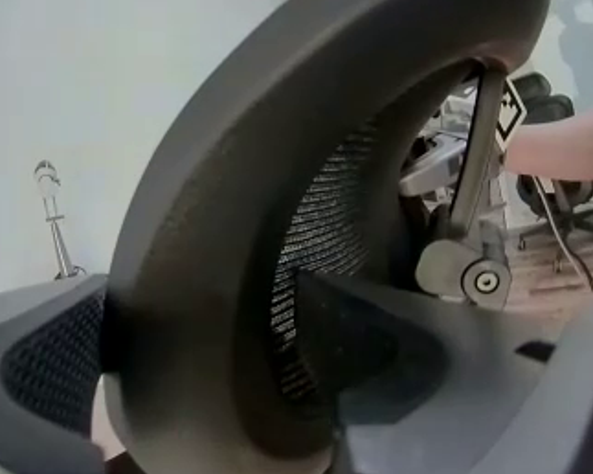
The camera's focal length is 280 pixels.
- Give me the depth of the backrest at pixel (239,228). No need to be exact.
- 9 cm.
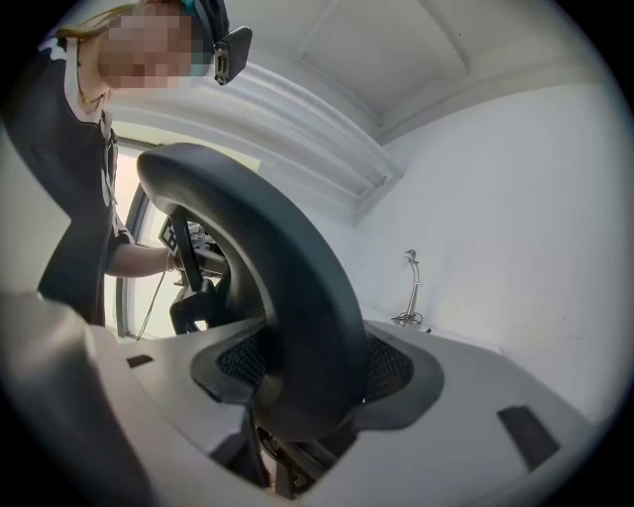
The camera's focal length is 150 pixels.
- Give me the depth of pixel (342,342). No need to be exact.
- 8 cm.
